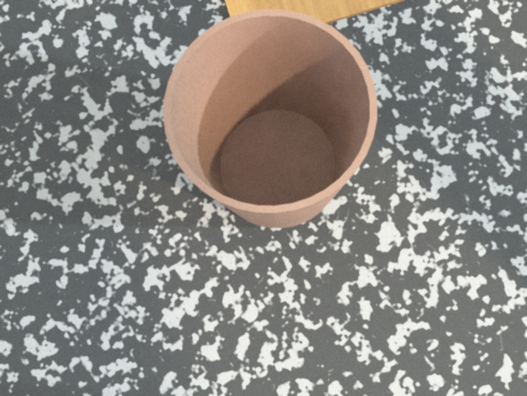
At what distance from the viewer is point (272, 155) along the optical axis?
52.7cm

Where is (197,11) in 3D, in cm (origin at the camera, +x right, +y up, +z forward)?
(-3.4, 9.4, 55.2)

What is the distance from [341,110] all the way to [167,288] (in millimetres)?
118

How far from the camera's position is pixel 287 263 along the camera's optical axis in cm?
51.8

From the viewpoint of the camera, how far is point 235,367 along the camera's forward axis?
0.507 meters

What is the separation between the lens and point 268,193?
523 millimetres

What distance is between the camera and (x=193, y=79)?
466mm

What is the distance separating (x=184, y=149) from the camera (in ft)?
1.495

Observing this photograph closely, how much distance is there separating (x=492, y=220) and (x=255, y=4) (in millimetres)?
159

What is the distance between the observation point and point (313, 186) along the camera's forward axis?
1.714ft

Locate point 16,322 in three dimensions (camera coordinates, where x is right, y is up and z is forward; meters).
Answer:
(-0.117, -0.059, 0.518)

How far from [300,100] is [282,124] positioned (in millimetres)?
18

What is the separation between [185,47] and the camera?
0.547 meters

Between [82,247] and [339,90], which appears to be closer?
[339,90]

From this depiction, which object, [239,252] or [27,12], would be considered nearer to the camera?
[239,252]

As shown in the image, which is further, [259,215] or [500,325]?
[500,325]

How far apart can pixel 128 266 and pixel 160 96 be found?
0.087 metres
